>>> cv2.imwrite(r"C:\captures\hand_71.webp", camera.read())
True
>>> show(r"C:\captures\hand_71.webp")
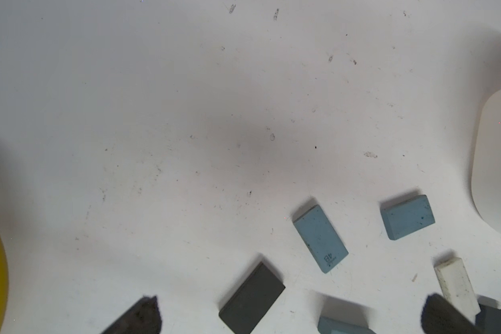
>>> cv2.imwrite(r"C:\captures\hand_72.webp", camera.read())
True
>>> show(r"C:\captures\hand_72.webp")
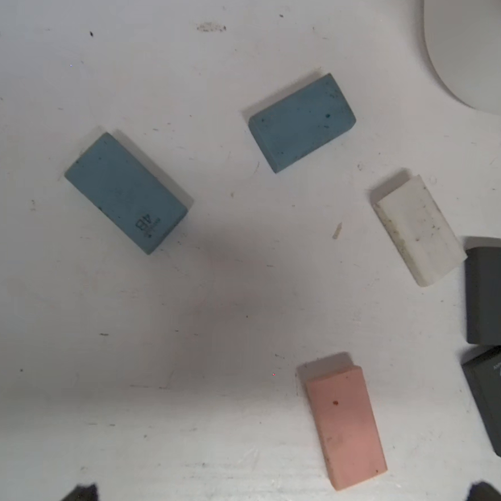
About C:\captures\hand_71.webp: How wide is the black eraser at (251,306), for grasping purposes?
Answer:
about 2.7 centimeters
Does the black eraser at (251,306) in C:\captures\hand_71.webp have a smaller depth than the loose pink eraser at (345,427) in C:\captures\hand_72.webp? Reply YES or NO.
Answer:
NO
